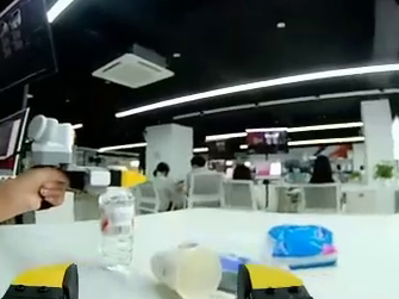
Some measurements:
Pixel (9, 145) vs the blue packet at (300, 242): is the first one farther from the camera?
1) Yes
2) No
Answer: 1
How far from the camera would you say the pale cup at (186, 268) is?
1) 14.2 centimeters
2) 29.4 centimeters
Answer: 2
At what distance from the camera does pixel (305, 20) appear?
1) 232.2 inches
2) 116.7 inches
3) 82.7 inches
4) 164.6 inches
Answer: 2
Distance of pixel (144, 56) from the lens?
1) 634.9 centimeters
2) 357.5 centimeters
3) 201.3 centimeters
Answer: 2
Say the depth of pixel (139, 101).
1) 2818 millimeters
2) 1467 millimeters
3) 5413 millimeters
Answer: 3
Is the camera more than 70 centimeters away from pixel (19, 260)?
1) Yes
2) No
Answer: 2
